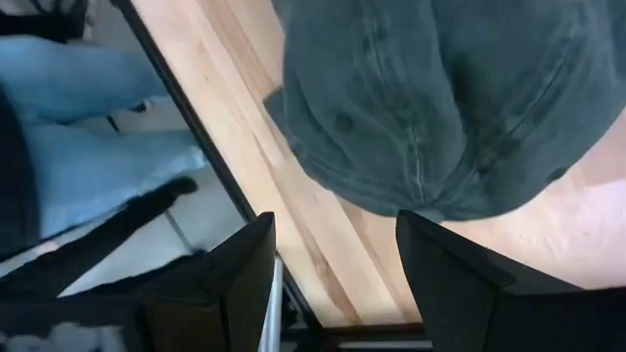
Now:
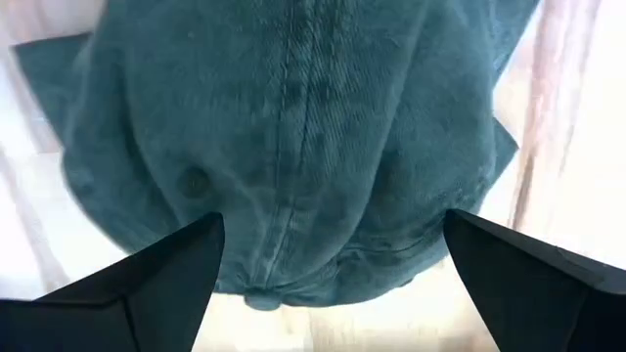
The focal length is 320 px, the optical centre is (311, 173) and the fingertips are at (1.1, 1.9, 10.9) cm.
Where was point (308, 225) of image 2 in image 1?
[425, 134]
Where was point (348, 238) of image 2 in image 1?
[458, 134]
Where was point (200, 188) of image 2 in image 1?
[348, 126]
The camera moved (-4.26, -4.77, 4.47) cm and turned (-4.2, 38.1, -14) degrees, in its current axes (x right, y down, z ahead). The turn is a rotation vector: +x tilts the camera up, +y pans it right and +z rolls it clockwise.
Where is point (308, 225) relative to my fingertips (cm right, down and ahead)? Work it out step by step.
Same point in image 1: (425, 134)
Lens distortion: small
Without the rotation = (425, 134) rotated by (4.2, -38.1, 14) degrees = (215, 112)
Parallax in y = 112 - 225 = -113 px
Pixels from centre = 112 - 173 = -61 px
Depth = (focal length × move down - pixels from centre × move ahead) / parallax = (320 × (-4.77) - (-61) × 4.47) / (-113) = (-1526.4 - (-272.67)) / (-113) = -1253.73 / (-113) = 11.1 cm
Right of the camera = (x - centre x) × depth / focal length = (308 - 311) × 11.1 / 320 = -0.1 cm
Down from the camera = (y - centre y) × depth / focal length = (225 - 173) × 11.1 / 320 = 1.8 cm
From the fingertips = (right, down, depth) - fingertips = (-0.1, 1.8, 11.1) - (1.1, 1.9, 10.9) = (-1.2, -0.1, 0.2) cm
If I closed now, would that point be between the fingertips? yes
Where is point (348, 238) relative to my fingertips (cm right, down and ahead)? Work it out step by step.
Same point in image 1: (458, 134)
Lens distortion: small
Without the rotation = (458, 134) rotated by (4.2, -38.1, 14) degrees = (245, 122)
Parallax in y = 122 - 238 = -116 px
Pixels from centre = 122 - 173 = -51 px
Depth = (focal length × move down - pixels from centre × move ahead) / parallax = (320 × (-4.77) - (-51) × 4.47) / (-116) = (-1526.4 - (-227.97)) / (-116) = -1298.43 / (-116) = 11.2 cm
Right of the camera = (x - centre x) × depth / focal length = (348 - 311) × 11.2 / 320 = 1.3 cm
Down from the camera = (y - centre y) × depth / focal length = (238 - 173) × 11.2 / 320 = 2.3 cm
From the fingertips = (right, down, depth) - fingertips = (1.3, 2.3, 11.2) - (1.1, 1.9, 10.9) = (0.2, 0.4, 0.3) cm
If I closed now, would that point be between the fingertips? yes
